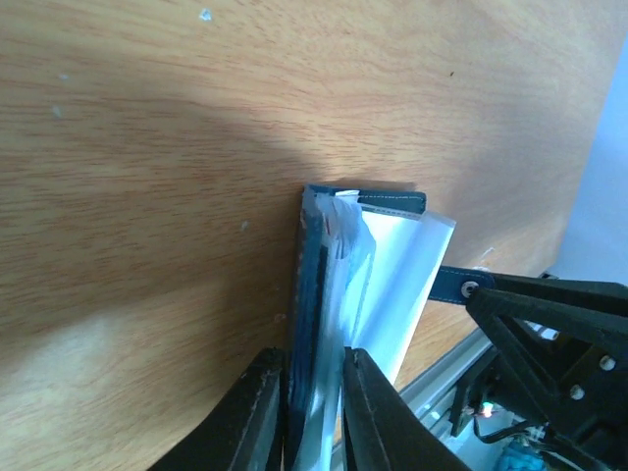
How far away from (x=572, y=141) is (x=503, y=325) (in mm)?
373

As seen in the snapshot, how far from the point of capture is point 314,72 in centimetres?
13.0

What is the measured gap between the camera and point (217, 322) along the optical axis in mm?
130

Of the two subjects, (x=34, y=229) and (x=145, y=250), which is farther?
(x=145, y=250)

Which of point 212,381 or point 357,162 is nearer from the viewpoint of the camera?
point 212,381

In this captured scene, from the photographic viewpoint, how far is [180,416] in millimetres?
130

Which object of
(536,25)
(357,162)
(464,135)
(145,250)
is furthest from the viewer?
(536,25)

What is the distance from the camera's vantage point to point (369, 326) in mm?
173

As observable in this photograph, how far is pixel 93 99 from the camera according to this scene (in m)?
0.085

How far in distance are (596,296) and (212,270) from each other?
7.94 inches

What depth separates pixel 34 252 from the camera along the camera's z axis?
3.35 inches

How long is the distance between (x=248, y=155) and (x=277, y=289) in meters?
0.054

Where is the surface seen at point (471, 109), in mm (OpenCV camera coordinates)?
(96, -74, 228)

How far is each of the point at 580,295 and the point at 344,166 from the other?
15.3 cm

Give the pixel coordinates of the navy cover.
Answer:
(312, 285)

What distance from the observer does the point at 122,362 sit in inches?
4.26

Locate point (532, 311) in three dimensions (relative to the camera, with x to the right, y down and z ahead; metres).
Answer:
(0.108, 0.038, 0.186)

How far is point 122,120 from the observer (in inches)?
3.57
